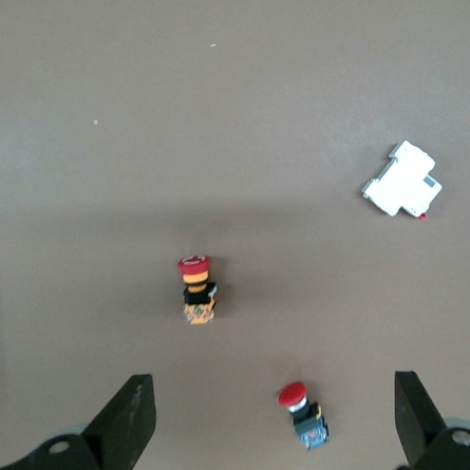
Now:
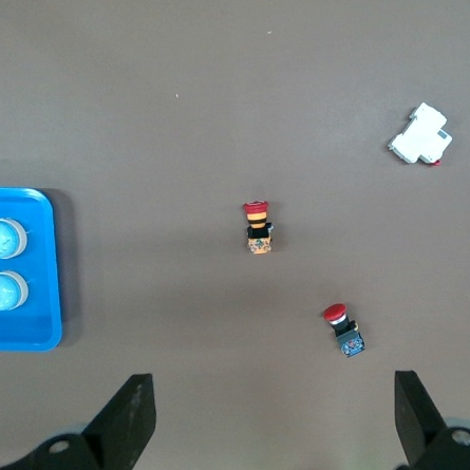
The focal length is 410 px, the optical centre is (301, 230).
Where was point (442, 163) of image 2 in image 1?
[428, 216]
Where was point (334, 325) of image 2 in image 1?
[292, 412]
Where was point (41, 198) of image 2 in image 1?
out of view
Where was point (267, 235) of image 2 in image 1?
[208, 300]
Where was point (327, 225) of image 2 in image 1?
[285, 287]
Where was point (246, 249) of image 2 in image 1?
[182, 318]
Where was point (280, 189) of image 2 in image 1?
[226, 242]
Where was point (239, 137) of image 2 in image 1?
[174, 176]
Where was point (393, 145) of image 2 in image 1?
[368, 192]
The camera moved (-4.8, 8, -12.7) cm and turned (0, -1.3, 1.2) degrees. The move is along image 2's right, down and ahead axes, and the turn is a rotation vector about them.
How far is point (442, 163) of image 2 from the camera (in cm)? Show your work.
Same point in image 1: (428, 216)
Lens distortion: small
With the camera's turn undone = (428, 216) rotated by (0, 1.3, -1.2) degrees = (438, 213)
Shift in y = 213 - 163 = 50 px
Pixels from centre = 213 - 230 = -17 px
Depth = (focal length * move down - pixels from centre * move ahead) / shift = (410 * 8 - (-17) * (-12.7)) / 50 = (3280 - 215.9) / 50 = 3064.1 / 50 = 61.3 cm
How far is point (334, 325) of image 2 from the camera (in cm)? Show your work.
Same point in image 1: (292, 412)
Lens distortion: small
With the camera's turn undone = (292, 412) rotated by (0, 1.3, -1.2) degrees = (305, 412)
Shift in y = 412 - 325 = 87 px
Pixels from centre = 412 - 230 = 182 px
Depth = (focal length * move down - pixels from centre * move ahead) / shift = (410 * 8 - 182 * (-12.7)) / 87 = (3280 - (-2311.4)) / 87 = 5591.4 / 87 = 64.3 cm
